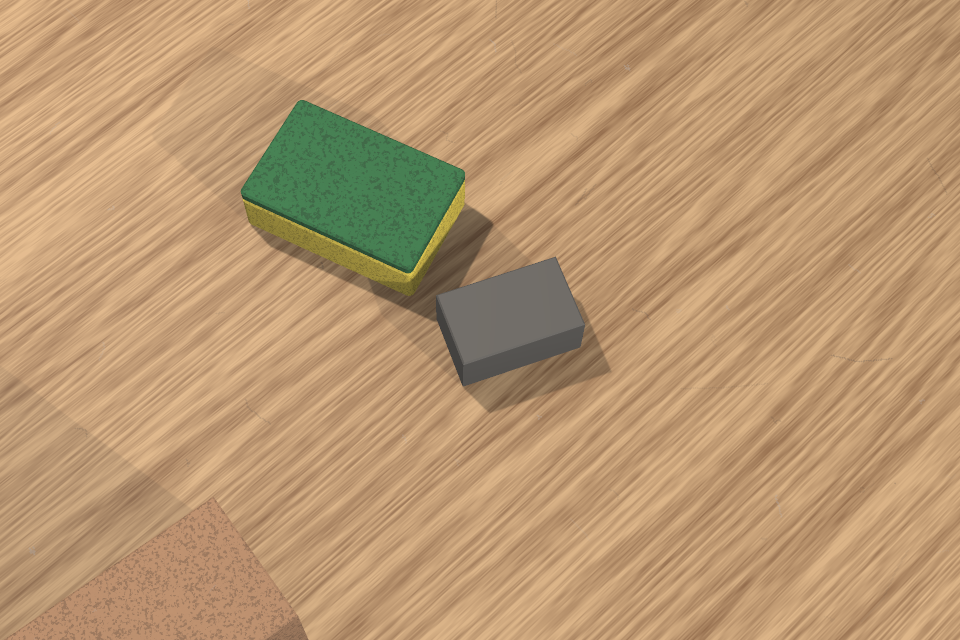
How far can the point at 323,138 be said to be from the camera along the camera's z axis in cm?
67.8

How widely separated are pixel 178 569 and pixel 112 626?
0.105 feet

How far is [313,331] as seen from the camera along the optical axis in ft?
2.203

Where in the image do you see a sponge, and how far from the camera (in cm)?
[354,196], 66.5 cm

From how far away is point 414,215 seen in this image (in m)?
0.662

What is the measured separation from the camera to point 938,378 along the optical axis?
668mm

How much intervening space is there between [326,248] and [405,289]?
0.042m

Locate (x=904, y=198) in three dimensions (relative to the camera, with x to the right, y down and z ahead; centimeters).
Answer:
(20.9, -6.0, 70.7)

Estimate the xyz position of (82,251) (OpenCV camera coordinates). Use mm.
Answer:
(-190, -33, 686)

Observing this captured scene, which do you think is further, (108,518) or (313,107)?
(313,107)

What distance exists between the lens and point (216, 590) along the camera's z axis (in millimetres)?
551

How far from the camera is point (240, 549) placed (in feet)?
1.829

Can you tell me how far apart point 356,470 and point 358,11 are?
24.9 cm

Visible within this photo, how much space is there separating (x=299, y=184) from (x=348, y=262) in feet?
0.141

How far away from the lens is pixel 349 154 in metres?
0.674

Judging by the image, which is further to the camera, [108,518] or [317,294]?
[317,294]

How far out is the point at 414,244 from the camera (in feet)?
2.152
